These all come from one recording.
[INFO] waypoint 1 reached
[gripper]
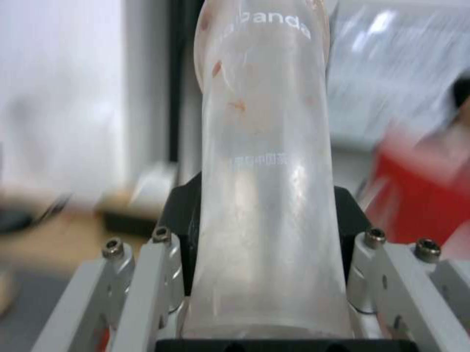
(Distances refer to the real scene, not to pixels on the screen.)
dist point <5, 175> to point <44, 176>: 14.8 cm
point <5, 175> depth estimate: 78.9 cm
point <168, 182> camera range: 63.1 cm
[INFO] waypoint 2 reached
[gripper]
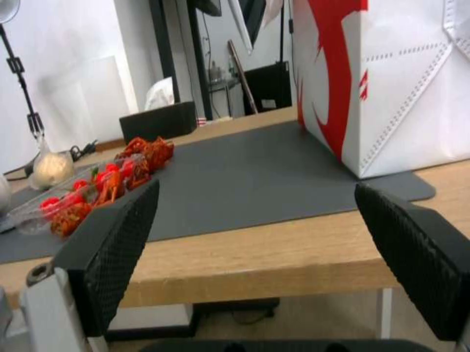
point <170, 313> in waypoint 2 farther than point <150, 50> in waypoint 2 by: 17.7 cm
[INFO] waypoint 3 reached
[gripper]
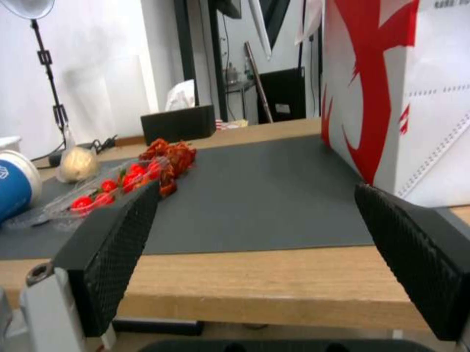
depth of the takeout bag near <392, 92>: 25.3 cm
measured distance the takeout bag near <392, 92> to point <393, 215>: 20.7 cm
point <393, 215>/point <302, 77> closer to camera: point <393, 215>
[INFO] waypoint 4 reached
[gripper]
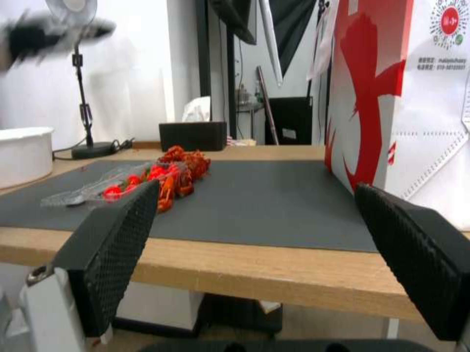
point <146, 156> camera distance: 83.0 cm
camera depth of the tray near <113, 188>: 43.8 cm
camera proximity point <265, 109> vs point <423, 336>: point <423, 336>
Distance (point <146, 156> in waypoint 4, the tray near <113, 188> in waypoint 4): 40.7 cm
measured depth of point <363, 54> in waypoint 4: 34.7 cm
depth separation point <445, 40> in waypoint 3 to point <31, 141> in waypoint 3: 82.4 cm
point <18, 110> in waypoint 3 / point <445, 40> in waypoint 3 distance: 140.1 cm
